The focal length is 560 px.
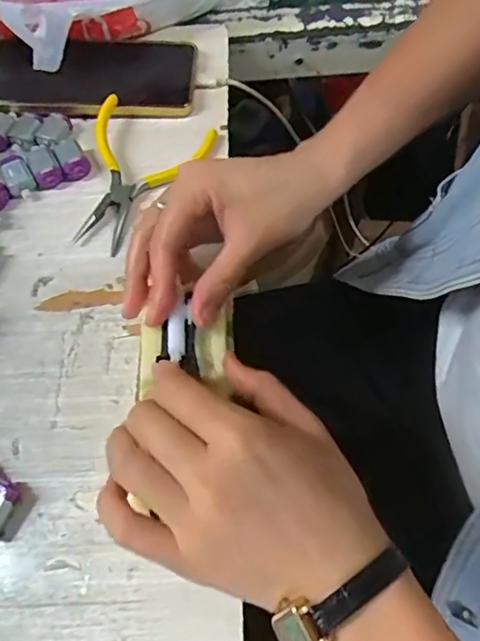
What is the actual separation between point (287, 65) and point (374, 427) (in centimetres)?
33.4

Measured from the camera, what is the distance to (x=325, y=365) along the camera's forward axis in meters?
0.435

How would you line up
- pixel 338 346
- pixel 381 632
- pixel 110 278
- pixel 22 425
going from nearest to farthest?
pixel 381 632 → pixel 22 425 → pixel 110 278 → pixel 338 346

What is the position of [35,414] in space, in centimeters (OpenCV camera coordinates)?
(-11.7, 5.3, 32.1)

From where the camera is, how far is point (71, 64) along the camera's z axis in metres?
0.456

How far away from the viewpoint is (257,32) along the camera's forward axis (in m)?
0.486

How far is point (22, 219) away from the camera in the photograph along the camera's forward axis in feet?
1.263

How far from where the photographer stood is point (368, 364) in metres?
0.436

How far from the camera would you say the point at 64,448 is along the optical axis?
12.30 inches

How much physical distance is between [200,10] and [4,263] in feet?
0.964

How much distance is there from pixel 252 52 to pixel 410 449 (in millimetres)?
369

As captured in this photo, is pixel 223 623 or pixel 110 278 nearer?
pixel 223 623

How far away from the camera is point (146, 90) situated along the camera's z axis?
0.503 metres

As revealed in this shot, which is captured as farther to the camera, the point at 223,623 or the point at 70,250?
the point at 70,250

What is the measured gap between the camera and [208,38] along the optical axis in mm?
460

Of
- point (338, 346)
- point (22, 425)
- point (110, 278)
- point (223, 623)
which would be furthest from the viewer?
point (338, 346)

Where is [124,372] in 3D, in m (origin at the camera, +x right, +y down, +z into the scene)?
(-0.068, 0.030, 0.329)

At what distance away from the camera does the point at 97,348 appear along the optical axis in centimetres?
33.7

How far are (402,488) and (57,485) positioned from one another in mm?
265

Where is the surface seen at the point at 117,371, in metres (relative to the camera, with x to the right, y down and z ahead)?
(-0.072, 0.030, 0.329)

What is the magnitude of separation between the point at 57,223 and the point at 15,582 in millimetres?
221

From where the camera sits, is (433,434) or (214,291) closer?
(214,291)

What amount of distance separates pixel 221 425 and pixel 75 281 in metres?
0.175
